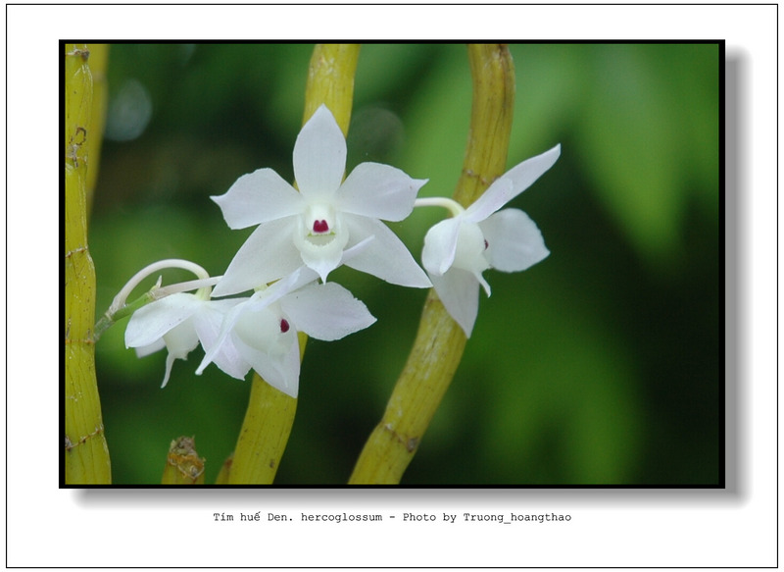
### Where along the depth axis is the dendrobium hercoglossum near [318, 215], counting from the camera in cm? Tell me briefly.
Somewhere near 16.8 cm.

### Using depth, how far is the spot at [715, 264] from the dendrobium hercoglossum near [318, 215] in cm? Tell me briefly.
About 8.2 cm apart.

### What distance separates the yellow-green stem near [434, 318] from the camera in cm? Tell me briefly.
18.7 cm or so.

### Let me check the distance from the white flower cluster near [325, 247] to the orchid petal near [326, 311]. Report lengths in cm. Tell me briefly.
Close to 0.9 cm.

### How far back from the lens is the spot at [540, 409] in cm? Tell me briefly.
It's about 23.9 cm away.

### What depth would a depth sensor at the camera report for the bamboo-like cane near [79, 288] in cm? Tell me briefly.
Approximately 17.2 cm.

